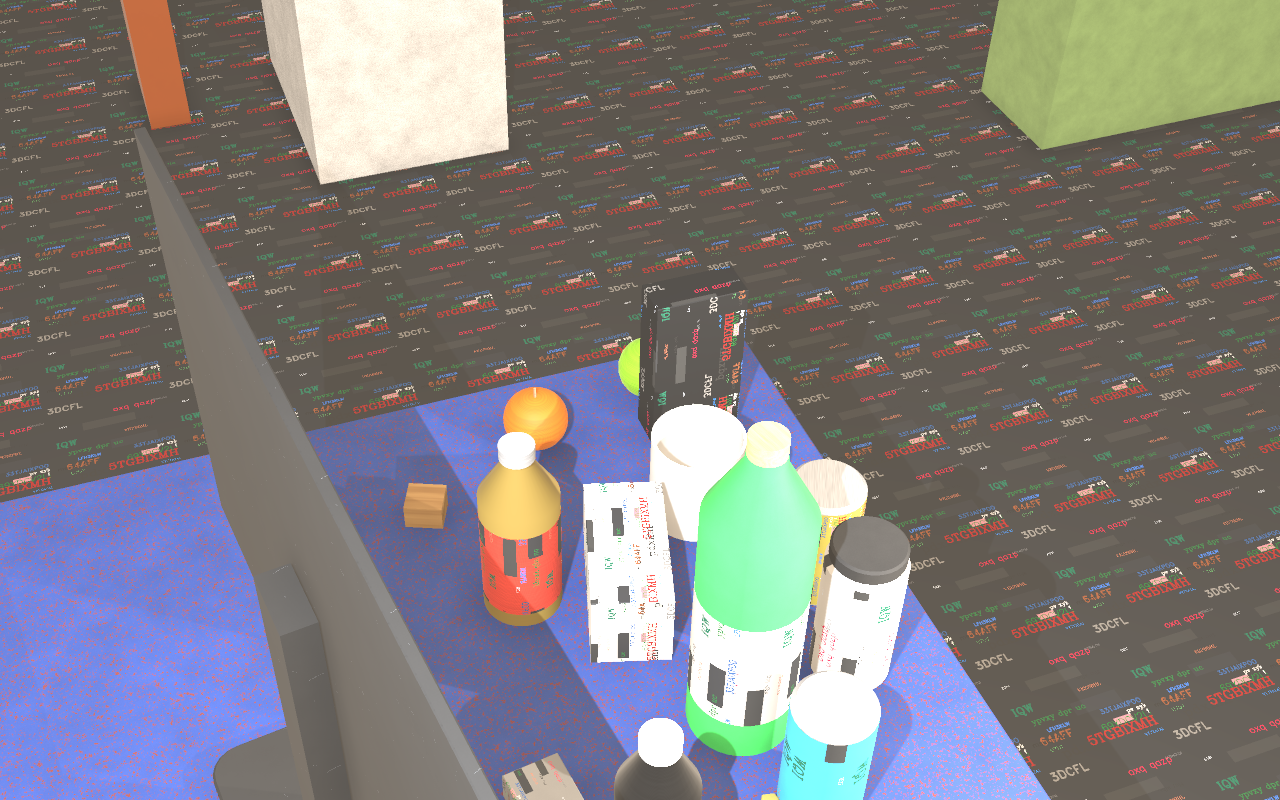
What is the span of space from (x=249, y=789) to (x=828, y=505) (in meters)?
0.51

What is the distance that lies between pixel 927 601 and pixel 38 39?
2708 millimetres

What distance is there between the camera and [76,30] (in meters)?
3.91

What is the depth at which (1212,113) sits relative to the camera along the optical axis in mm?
3724

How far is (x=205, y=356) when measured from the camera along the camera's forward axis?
1.08 metres

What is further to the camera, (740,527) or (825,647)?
(825,647)

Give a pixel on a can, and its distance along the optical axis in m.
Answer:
[828,738], 1.088 m

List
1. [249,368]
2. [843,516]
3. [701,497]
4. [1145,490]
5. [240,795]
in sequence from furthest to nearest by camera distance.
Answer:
[1145,490] > [701,497] > [843,516] > [240,795] > [249,368]

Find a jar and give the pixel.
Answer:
(860, 599)

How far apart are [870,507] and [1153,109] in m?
1.52

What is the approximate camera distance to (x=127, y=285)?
3.14m

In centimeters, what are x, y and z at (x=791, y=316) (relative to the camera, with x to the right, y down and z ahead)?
(30.9, -17.0, 311.3)

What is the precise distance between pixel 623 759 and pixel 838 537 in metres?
0.25

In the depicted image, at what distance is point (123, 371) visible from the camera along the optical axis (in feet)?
9.65

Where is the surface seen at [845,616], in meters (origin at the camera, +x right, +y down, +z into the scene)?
(0.162, 0.170, 1.200)

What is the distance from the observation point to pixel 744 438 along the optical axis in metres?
1.36

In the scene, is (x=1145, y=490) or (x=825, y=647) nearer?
(x=825, y=647)

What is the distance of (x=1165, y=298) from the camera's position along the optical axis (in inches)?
125.41

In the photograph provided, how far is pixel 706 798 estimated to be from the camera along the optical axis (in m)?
1.19
